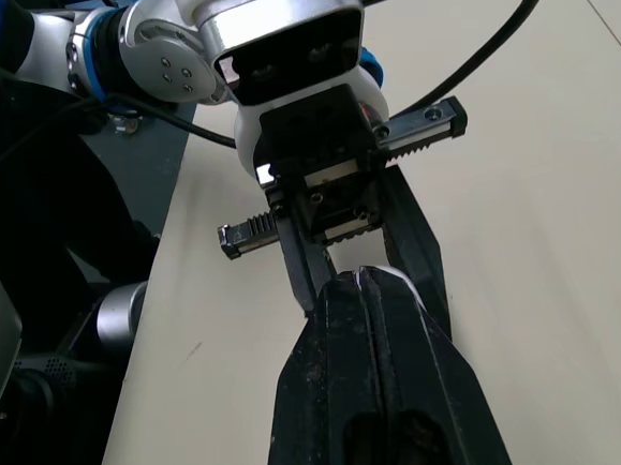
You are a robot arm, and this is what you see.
How far into the scene is the spot at pixel x=249, y=46, counting from the camera? Tell me briefly.
0.103m.
So how far is the spot at pixel x=57, y=95 from the spot at pixel x=149, y=439? Tell me briefly.
~0.221m
quick q: the spot at pixel x=543, y=298 farther from cam than the spot at pixel x=367, y=311?
Yes
Guess how far the spot at pixel x=379, y=356 is from the lens. Tell me briefly.
Looks like 0.065m.
